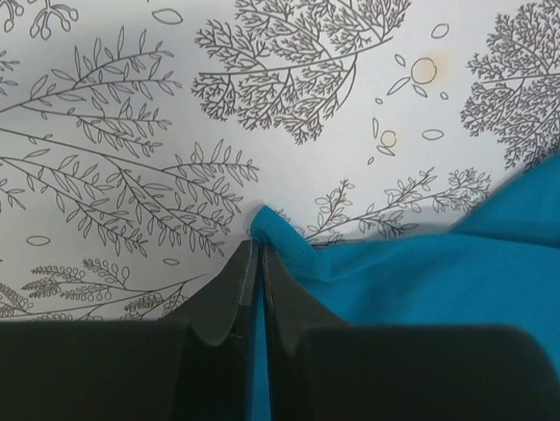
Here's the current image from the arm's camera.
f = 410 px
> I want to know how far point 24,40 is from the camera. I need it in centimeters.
Looks like 12.3cm.
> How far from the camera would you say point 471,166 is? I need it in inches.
Roughly 6.1in from the viewpoint.
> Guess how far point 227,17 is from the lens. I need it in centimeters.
It's roughly 12.9cm from the lens.
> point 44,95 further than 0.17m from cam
No.
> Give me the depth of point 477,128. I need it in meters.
0.151m.
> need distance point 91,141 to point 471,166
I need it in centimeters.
Roughly 13.7cm.
